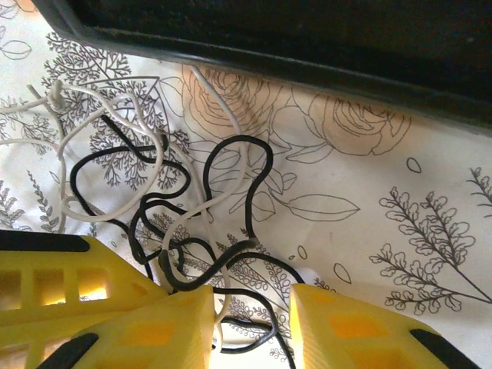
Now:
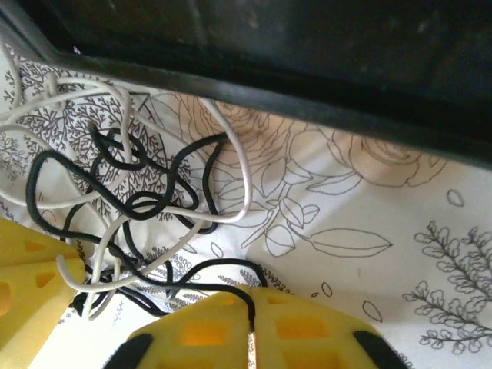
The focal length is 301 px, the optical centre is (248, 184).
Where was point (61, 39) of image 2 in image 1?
[85, 15]
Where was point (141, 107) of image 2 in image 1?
[151, 89]
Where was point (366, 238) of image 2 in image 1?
[337, 203]
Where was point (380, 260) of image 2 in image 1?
[349, 223]
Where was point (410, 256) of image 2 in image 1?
[375, 220]
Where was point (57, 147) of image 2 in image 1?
[80, 125]
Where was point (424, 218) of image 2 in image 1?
[387, 184]
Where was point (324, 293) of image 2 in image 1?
[300, 256]
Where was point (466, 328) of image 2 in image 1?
[426, 289]
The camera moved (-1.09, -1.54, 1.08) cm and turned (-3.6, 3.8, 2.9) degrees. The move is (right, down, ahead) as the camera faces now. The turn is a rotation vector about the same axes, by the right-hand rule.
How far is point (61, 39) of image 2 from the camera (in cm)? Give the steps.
Match in image 1: (85, 15)
Lens distortion: small
With the camera's turn undone = (85, 15) rotated by (3.6, -3.8, -2.9) degrees = (41, -9)
Parallax in y = -9 − 39 = -48 px
Pixels from centre = -9 − 184 = -193 px
Depth = (focal length × move down − pixels from centre × move ahead) ÷ parallax = (301 × (-1.54) − (-193) × 1.08) ÷ (-48) = (-463.54 − (-208.44)) ÷ (-48) = -255.1 ÷ (-48) = 5.3 cm
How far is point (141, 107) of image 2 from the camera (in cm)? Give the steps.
Match in image 1: (151, 89)
Lens distortion: small
With the camera's turn undone = (151, 89) rotated by (3.6, -3.8, -2.9) degrees = (121, 71)
Parallax in y = 71 − 107 = -36 px
Pixels from centre = 71 − 184 = -113 px
Depth = (focal length × move down − pixels from centre × move ahead) ÷ parallax = (301 × (-1.54) − (-113) × 1.08) ÷ (-36) = (-463.54 − (-122.04)) ÷ (-36) = -341.5 ÷ (-36) = 9.5 cm
